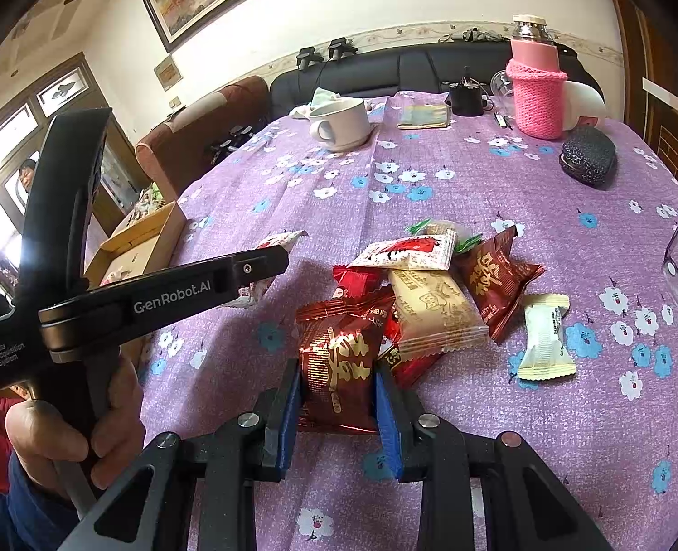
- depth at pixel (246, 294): 0.16m
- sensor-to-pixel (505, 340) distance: 0.14m
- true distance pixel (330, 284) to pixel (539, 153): 0.31m
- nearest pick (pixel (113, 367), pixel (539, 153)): Pixel (113, 367)
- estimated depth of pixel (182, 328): 0.23m
